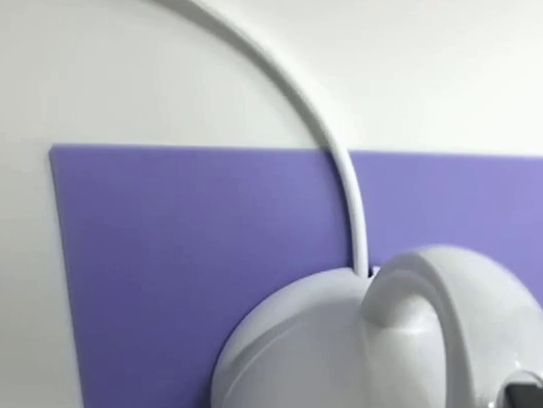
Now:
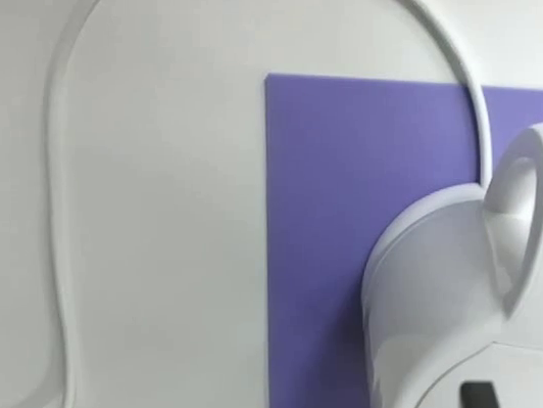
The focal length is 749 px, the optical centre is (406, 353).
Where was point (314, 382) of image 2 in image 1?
out of view
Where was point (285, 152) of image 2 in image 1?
[90, 243]
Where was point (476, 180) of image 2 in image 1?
[349, 265]
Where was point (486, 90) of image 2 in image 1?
[354, 156]
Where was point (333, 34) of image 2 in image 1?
[142, 89]
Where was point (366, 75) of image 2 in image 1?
[195, 141]
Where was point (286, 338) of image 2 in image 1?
out of view
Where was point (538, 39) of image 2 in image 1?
[417, 92]
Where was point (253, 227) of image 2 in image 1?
[56, 336]
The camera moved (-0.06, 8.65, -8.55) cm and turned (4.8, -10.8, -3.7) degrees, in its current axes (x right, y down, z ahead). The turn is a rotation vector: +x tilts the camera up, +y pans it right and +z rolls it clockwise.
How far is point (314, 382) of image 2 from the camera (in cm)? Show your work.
Same point in image 1: out of view, so can't triangulate
Depth ≈ 48.1 cm
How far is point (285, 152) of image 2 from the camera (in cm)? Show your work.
Same point in image 1: (90, 243)
Lens distortion: small
Corrected for the turn = (90, 243) rotated by (-4.8, 10.8, 3.7) degrees = (253, 297)
Disparity in y = 297 − 152 = 145 px
Pixels from centre = 297 − 353 = -56 px
Depth = (focal length × move down − pixels from centre × move ahead) / disparity = (749 × 8.65 − (-56) × (-8.55)) / 145 = (6478.85 − 478.8) / 145 = 6000.05 / 145 = 41.4 cm
